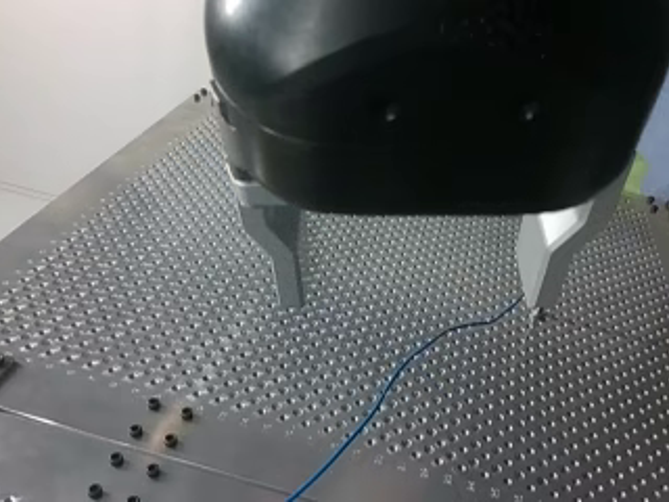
- Give an estimate of the distance between point (166, 293) and point (588, 360).
(a) 0.208 meters
(b) 0.456 meters
- b
- If you measured from the camera, would point (40, 438) or point (166, 293) be closer?
(a) point (166, 293)
(b) point (40, 438)
- b
- What is the depth value of point (258, 383)?
(a) 0.362 meters
(b) 0.943 meters
(c) 0.585 meters
- c
- Order point (588, 360) and point (164, 51) by distance to the camera: which is closest?
(a) point (164, 51)
(b) point (588, 360)
- b
- Distance of point (237, 218) from the lens?
(a) 3.261 meters
(b) 0.811 meters
(c) 0.404 meters
(d) 1.626 meters
- b
- What's the depth to point (13, 327)?
(a) 0.604 meters
(b) 1.226 meters
- a
- If I drew a straight line from point (13, 327) to point (237, 218), how long would it be?
(a) 0.292 meters
(b) 0.450 meters
(c) 0.694 meters
(d) 1.069 meters
- a
